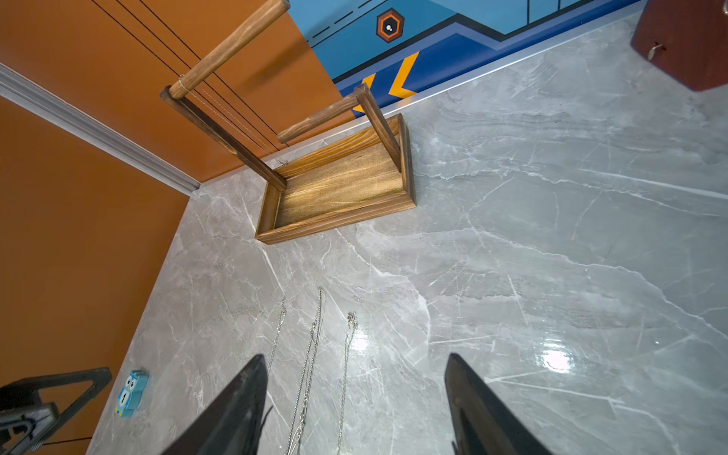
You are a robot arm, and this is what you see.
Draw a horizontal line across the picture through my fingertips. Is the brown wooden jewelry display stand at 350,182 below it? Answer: no
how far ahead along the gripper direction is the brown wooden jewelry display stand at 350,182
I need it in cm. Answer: ~38.6 cm
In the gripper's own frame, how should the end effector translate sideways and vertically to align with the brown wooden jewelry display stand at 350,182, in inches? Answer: 0.6 in left, 2.4 in down
